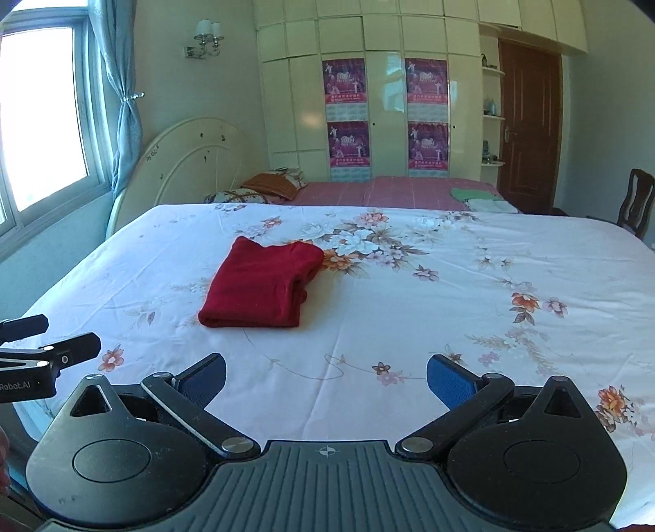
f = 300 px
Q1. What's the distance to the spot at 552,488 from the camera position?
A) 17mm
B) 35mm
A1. B

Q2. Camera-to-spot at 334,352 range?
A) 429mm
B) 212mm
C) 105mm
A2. A

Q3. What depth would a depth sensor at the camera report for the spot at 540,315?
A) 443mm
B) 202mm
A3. A

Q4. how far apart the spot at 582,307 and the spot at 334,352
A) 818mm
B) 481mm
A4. B

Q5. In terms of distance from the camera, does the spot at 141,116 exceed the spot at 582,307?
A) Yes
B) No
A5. A

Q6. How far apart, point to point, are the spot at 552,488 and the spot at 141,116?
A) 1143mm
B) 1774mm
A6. B

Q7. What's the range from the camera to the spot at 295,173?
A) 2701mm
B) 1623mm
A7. A

